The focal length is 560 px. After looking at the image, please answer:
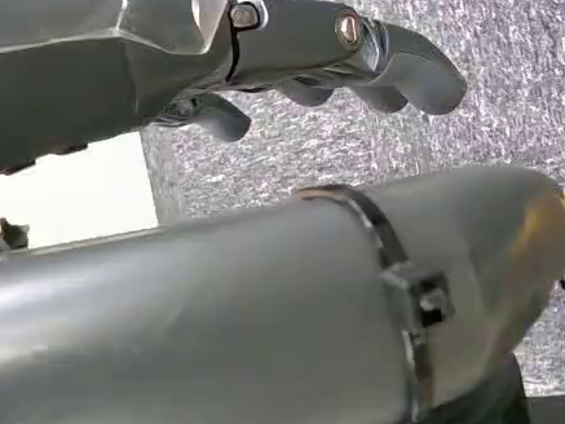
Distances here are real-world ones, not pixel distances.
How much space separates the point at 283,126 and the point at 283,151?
0.124 feet

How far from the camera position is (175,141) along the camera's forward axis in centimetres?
102.1

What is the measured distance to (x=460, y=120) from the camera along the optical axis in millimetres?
619

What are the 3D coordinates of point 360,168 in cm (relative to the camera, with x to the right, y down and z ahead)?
(10.3, -5.7, 73.3)

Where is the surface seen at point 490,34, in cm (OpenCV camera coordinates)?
(22.0, -18.8, 58.1)

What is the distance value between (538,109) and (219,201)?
553 mm

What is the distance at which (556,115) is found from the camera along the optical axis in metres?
0.546

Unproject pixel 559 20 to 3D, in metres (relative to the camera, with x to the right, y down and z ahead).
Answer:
(0.269, -0.187, 0.531)

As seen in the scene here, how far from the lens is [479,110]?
0.603 metres

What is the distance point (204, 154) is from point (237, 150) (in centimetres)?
8.8

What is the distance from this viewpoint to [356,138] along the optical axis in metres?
0.728

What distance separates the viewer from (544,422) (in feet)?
0.518

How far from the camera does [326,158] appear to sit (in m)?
0.770

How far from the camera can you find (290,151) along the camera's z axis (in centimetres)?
81.8

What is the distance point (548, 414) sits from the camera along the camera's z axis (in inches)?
6.43
